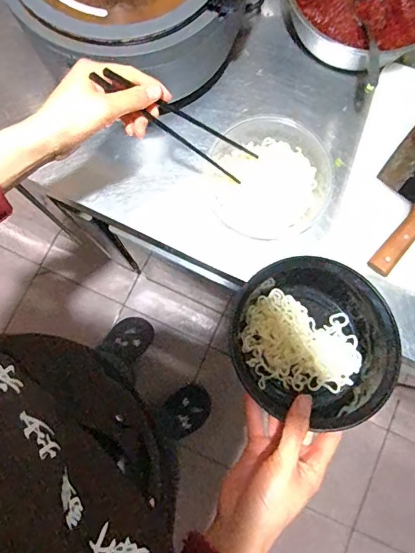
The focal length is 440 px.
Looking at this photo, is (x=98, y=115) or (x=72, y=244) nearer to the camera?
(x=98, y=115)

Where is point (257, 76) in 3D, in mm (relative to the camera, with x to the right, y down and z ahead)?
(78, -317, 675)

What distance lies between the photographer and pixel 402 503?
1.428 metres

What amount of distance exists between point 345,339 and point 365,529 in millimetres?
1223

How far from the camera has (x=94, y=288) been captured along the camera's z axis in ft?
4.741

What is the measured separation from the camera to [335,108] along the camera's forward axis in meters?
0.670

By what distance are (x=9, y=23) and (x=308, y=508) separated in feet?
4.994

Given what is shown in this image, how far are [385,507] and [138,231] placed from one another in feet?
4.226

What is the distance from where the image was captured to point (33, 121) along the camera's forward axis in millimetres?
398

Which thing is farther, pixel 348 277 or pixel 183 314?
pixel 183 314

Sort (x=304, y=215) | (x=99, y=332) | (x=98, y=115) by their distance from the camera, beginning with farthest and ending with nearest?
1. (x=99, y=332)
2. (x=304, y=215)
3. (x=98, y=115)

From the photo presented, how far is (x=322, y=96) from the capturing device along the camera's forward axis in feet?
2.213

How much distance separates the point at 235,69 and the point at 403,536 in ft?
4.820

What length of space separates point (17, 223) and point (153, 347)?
0.603 m

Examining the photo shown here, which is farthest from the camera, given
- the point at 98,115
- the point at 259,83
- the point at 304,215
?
the point at 259,83

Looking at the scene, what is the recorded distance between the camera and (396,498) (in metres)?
1.431

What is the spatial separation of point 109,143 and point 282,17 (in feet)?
1.153

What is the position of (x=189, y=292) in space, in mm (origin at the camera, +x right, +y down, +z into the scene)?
(-58, 46, 1435)

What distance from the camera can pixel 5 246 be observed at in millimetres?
1426

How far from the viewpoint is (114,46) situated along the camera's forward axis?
0.486m

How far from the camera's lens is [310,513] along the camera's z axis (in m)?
1.445

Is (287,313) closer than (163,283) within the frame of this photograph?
Yes

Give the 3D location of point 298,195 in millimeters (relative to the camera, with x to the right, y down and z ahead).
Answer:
(124, -112, 599)
